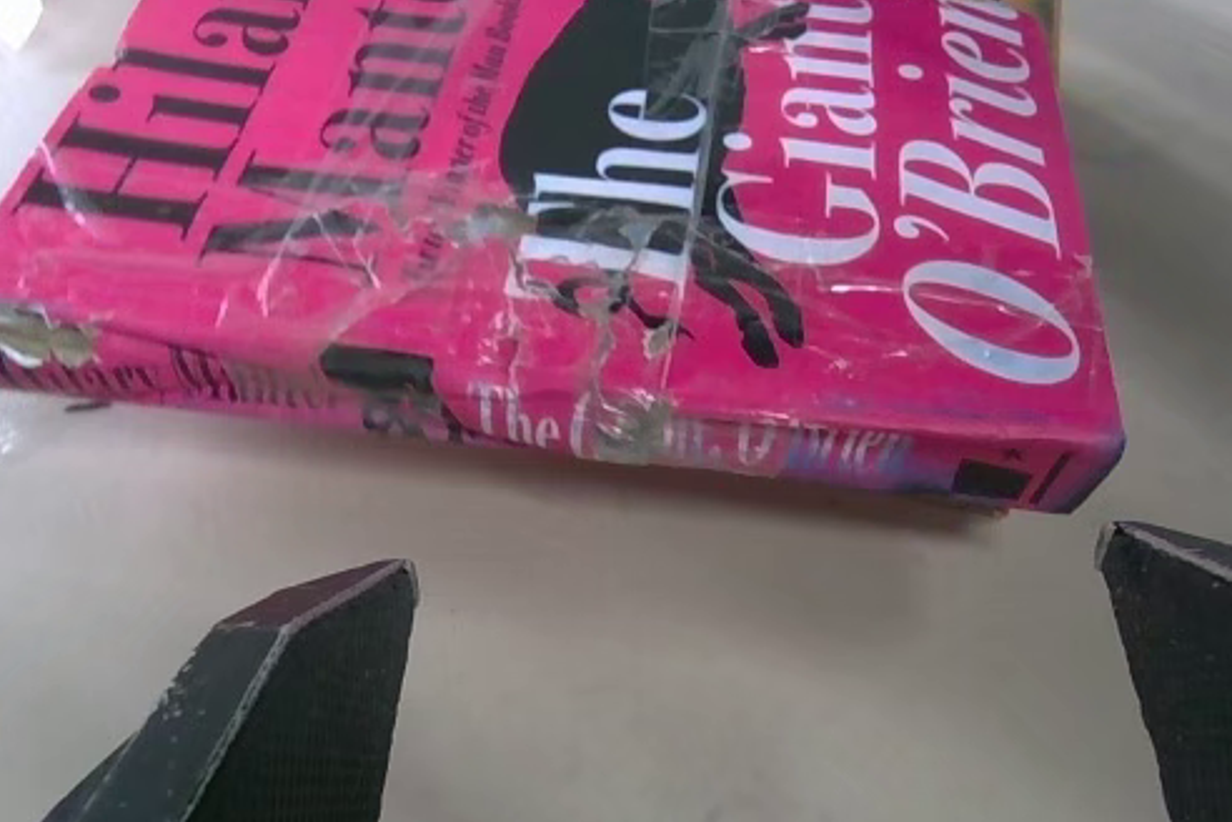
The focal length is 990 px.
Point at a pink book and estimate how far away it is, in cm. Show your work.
Position in the image: (431, 184)
Edges: (48, 137), (1089, 264)
Apparent size = √((1089 − 48)² + (264 − 137)²) = 1049 px
Actual size ≈ 20.9 cm
Distance from the camera = focal length × actual size / apparent size = 990 × 20.9 / 1049 = 19.7 cm
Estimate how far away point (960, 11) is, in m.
0.254
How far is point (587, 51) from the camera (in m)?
0.222
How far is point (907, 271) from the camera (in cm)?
19.1
